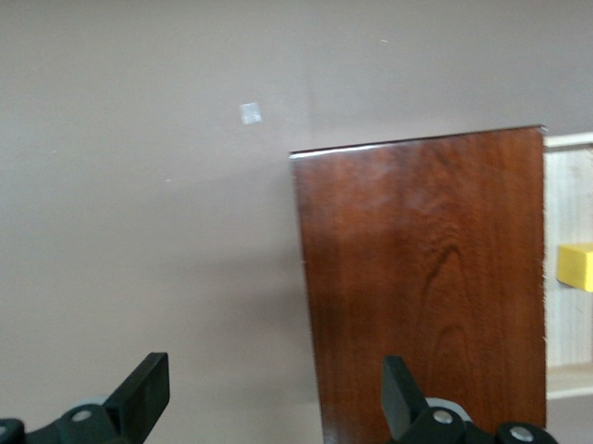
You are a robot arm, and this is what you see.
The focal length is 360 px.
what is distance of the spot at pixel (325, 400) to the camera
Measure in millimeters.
The spot at pixel (325, 400) sits about 399 mm away.

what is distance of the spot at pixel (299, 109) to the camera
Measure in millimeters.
The spot at pixel (299, 109) sits about 561 mm away.

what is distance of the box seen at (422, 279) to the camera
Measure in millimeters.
The box seen at (422, 279) sits about 380 mm away.

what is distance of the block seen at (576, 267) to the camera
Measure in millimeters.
The block seen at (576, 267) sits about 445 mm away.

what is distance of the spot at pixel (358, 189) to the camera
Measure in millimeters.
The spot at pixel (358, 189) sits about 367 mm away.

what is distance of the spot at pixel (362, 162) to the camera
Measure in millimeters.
The spot at pixel (362, 162) sits about 363 mm away.

